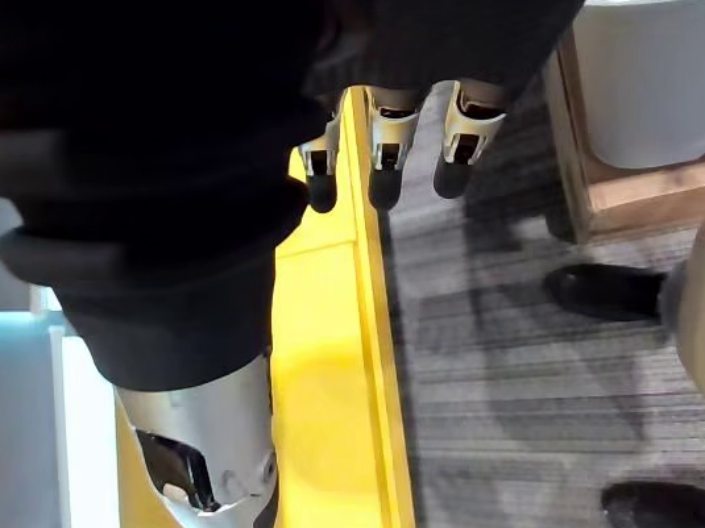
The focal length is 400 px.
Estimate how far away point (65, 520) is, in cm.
82.0
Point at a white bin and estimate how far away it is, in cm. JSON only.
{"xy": [664, 30], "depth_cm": 20.2}
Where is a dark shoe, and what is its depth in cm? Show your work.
Pixel: (608, 292)
Edge pixels: (599, 317), (606, 265)
Span in pixels = √((606 − 599)² + (317 − 265)²) = 52 px
True span ≈ 6.7 cm
Distance = focal length × true span ÷ span in pixels = 400 × 6.7 ÷ 52 = 51.5 cm
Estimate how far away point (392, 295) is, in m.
0.65
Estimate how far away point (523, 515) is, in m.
0.54
